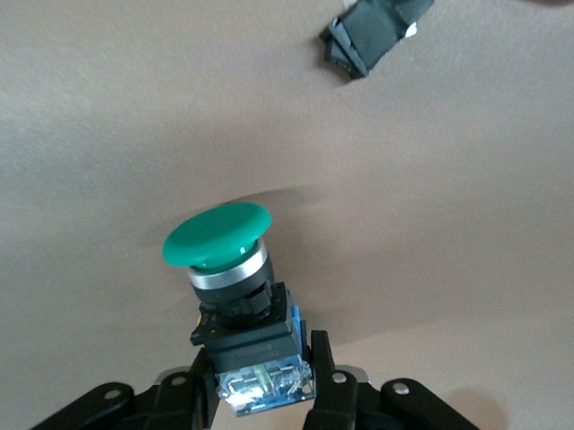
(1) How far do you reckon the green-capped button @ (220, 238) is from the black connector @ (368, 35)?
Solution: 8.5 cm
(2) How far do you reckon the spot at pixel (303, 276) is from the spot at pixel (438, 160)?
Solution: 7.7 cm
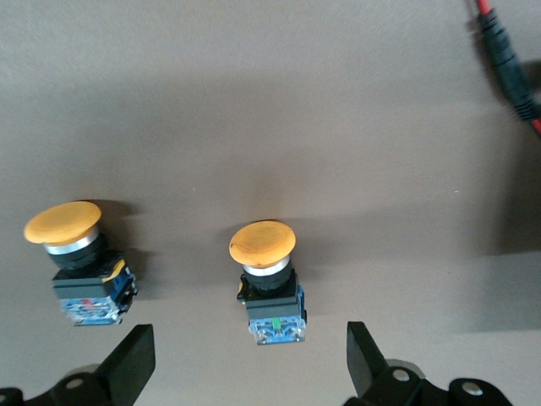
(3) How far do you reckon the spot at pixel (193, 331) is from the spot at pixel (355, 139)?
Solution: 18.4 cm
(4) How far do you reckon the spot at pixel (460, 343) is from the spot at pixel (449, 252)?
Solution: 8.8 cm
